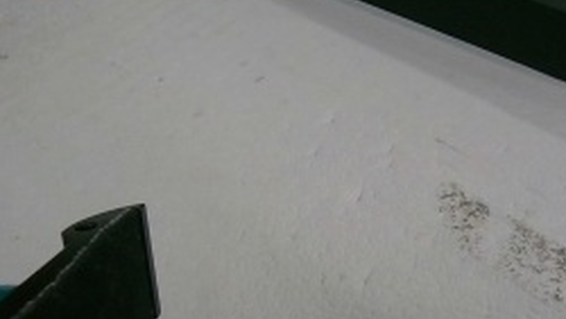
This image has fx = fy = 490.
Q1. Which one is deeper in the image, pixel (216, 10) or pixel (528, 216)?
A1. pixel (216, 10)

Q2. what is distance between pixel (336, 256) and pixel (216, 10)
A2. 16.5 cm

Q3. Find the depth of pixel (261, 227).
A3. 16.8 cm

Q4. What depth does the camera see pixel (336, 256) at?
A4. 15.7 cm

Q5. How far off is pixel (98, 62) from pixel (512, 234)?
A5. 19.7 cm

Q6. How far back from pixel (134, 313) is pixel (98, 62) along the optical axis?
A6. 15.9 cm

